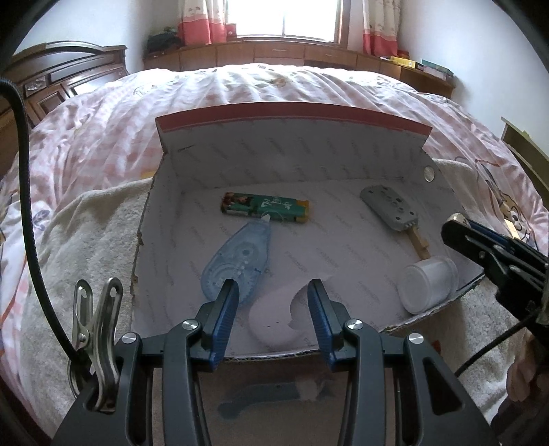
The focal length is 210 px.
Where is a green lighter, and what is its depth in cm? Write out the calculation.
Pixel: (266, 207)
Endpoints: (221, 201), (308, 212)
Size in pixels = sqrt((308 - 221)**2 + (212 - 201)**2) = 88 px
Actual size ~ 7.9 cm
Depth = focal length * actual size / size in pixels = 210 * 7.9 / 88 = 18.9 cm
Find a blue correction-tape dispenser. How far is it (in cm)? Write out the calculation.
Pixel: (236, 262)
Endpoints: (218, 250), (264, 271)
Size in pixels = sqrt((264 - 218)**2 + (271 - 250)**2) = 51 px
Actual size ~ 3.9 cm
Depth = focal length * actual size / size in pixels = 210 * 3.9 / 51 = 16.1 cm
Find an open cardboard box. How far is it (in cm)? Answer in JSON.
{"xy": [291, 157], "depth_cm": 19.7}
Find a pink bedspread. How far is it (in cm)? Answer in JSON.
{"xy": [274, 85], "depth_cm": 36.5}
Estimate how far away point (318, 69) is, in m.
1.006
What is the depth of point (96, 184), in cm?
21.7
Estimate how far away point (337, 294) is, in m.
0.154
